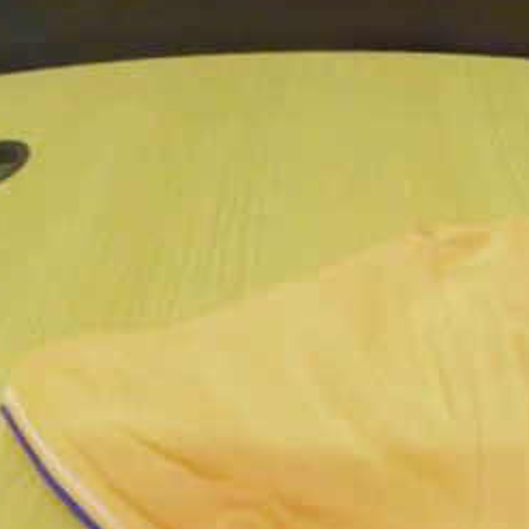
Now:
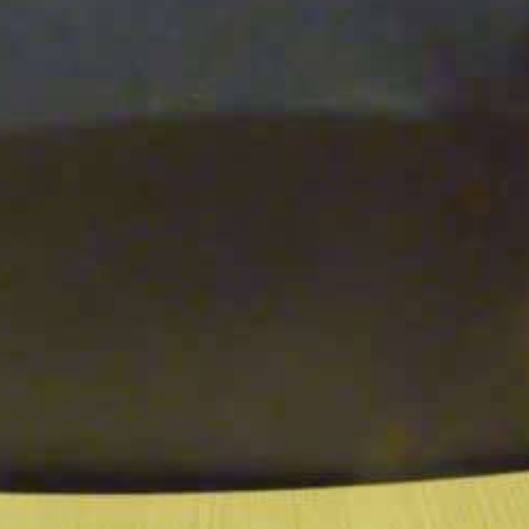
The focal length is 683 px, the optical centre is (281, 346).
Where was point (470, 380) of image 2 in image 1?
out of view
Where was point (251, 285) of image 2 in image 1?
out of view
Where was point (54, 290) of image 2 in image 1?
out of view
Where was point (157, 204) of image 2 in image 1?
out of view
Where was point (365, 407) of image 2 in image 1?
out of view
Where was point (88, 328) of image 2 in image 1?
out of view
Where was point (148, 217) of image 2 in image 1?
out of view
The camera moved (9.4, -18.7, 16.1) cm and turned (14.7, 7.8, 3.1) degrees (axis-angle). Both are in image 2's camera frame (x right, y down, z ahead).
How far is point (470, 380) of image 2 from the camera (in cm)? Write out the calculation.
Same point in image 1: out of view, so can't triangulate
Depth ~ 28.4 cm
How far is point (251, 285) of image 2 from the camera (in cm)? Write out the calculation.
Same point in image 1: out of view, so can't triangulate
Depth ~ 25.2 cm
